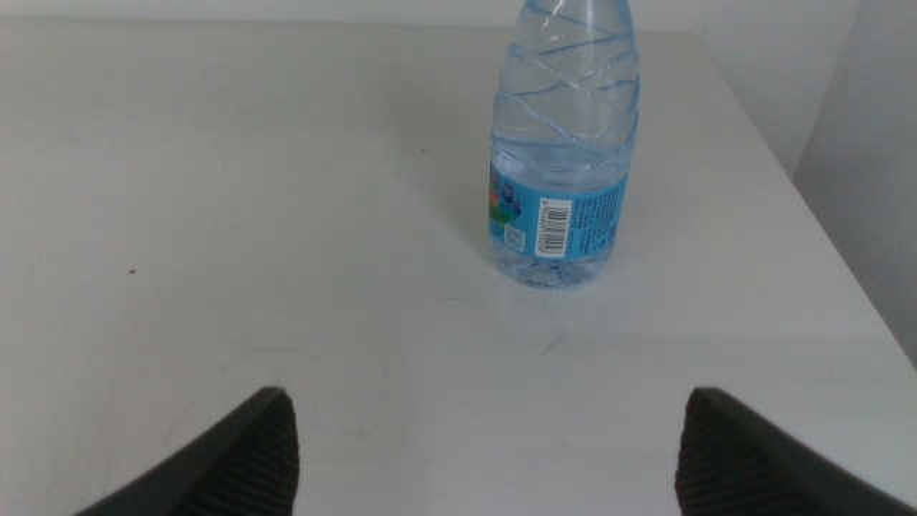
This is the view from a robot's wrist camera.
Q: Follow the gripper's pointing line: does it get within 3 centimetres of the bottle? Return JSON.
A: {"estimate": false}
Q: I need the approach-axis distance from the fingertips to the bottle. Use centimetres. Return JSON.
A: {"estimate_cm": 15.8}
